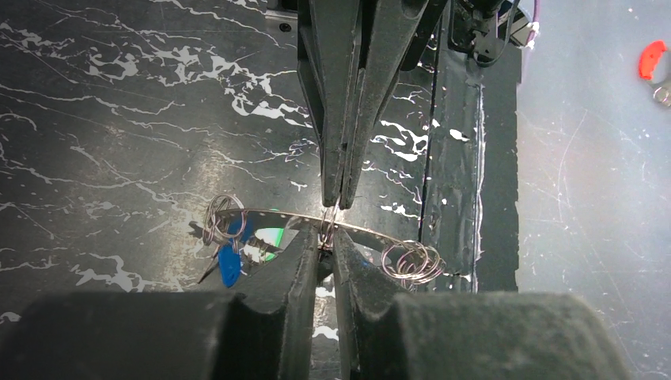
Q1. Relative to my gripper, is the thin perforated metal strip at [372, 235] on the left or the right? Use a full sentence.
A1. Aligning the TCP with the thin perforated metal strip at [372, 235] requires a shift to the right.

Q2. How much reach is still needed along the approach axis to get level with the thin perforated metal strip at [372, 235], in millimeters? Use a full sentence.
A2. Depth-wise, along the approach, the thin perforated metal strip at [372, 235] lies in front of the fingers by 100 mm.

